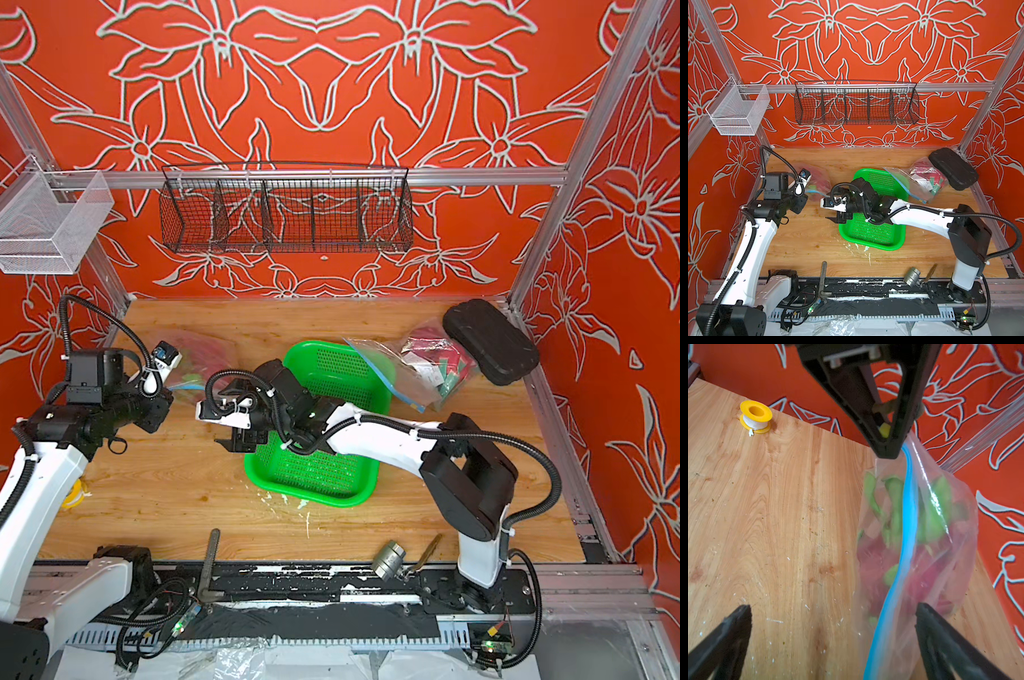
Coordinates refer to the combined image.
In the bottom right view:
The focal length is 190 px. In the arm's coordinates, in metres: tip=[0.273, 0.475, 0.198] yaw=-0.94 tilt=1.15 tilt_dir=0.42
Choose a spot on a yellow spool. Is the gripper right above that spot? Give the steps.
Yellow spool: pixel (756, 415)
Where the gripper would land: (772, 639)
Offset right in the image ≈ -0.106 m
Offset up in the image ≈ 0.350 m
Image right, in the arm's axes = (cos(yaw), sin(yaw)) = (cos(-0.94), sin(-0.94)) = (0.590, -0.808)
Image up, in the arm's axes = (-sin(yaw), cos(yaw)) = (0.808, 0.590)
Move = offset right × image right + offset up × image up = -0.106 × (0.590, -0.808) + 0.350 × (0.808, 0.590) = (0.220, 0.292) m
Goal = tip + move = (0.273, 0.475) + (0.220, 0.292) = (0.493, 0.767) m
Length of the move = √(0.220² + 0.292²) = 0.366 m
Lined up (within 0.02 m)? 0.366 ≥ 0.02, so no
